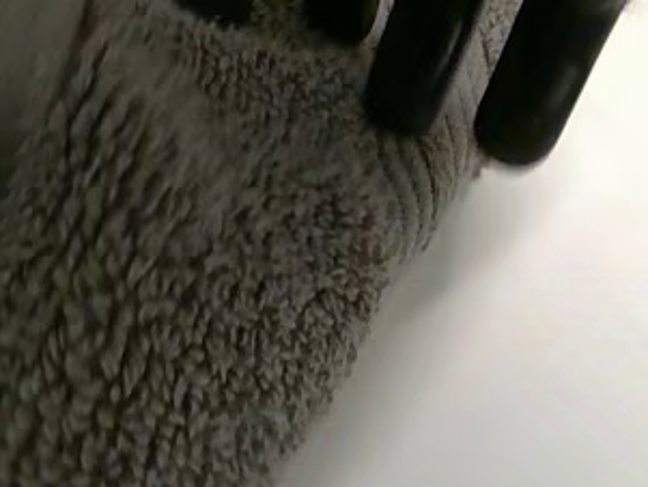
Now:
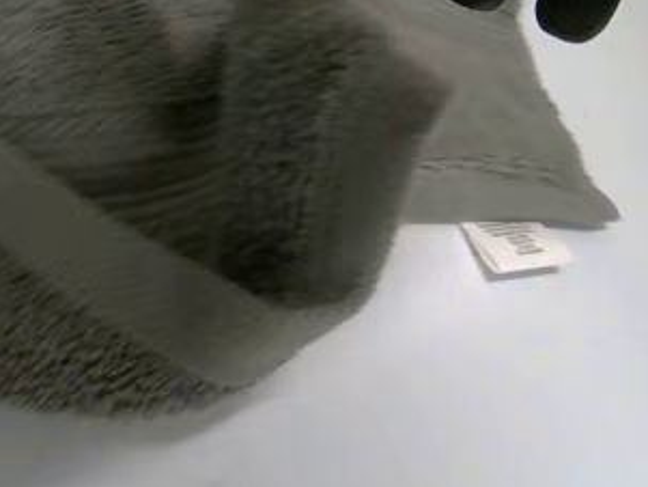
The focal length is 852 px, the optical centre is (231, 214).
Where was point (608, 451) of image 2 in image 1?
out of view
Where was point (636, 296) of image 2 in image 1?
out of view
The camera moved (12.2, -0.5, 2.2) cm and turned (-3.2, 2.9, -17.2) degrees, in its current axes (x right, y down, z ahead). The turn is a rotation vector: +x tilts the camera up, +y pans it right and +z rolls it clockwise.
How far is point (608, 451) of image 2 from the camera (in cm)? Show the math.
Same point in image 1: out of view, so can't triangulate
Estimated depth ≈ 29.0 cm
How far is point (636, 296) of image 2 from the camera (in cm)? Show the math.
Same point in image 1: out of view, so can't triangulate
Estimated depth ≈ 35.7 cm
